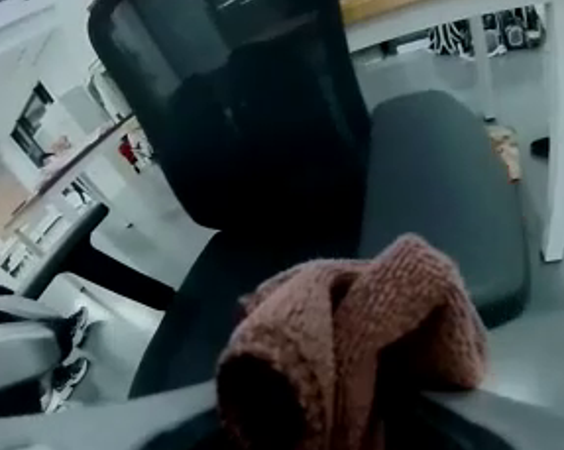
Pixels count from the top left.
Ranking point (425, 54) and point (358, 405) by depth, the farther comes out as point (425, 54).
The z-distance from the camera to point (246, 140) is 507 millimetres.
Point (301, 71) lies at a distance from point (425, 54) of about 2465 millimetres.
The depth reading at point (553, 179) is 470 millimetres.
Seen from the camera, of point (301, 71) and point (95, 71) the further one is point (95, 71).
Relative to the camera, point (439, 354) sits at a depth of 78 millimetres.
